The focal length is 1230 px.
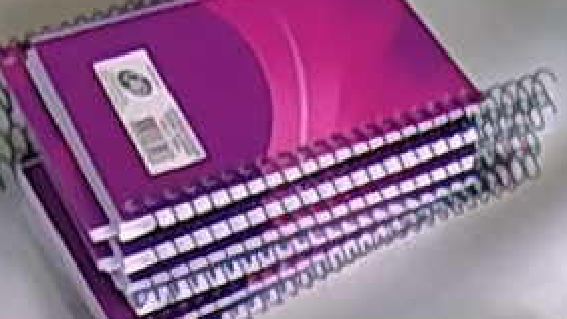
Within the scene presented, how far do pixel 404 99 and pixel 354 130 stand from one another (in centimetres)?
2.2

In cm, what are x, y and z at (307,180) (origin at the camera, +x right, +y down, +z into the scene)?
(0.8, 0.7, 39.3)

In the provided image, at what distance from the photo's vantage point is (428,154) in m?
0.416

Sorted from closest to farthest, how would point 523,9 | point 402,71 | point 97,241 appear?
point 97,241, point 402,71, point 523,9

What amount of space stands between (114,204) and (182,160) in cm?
2.7

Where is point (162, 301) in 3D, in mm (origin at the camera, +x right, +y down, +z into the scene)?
(-38, 45, 391)

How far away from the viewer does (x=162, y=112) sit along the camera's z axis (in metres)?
0.395

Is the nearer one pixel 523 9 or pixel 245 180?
pixel 245 180

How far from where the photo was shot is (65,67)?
1.331 feet

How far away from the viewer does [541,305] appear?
0.430 meters

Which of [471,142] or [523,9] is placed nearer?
[471,142]

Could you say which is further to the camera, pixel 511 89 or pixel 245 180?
pixel 511 89

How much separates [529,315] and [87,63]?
0.174 m

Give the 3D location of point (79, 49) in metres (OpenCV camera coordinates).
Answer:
(-0.068, -0.037, 0.408)

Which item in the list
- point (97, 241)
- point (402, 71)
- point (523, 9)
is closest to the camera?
point (97, 241)

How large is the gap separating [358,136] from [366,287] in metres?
0.062

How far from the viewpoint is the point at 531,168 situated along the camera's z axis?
453 millimetres

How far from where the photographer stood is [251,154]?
0.385m

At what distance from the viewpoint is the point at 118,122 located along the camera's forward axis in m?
0.390

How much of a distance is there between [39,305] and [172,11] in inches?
4.37

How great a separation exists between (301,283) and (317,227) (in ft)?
0.093

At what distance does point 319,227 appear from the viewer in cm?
41.0

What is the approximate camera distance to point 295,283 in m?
0.428
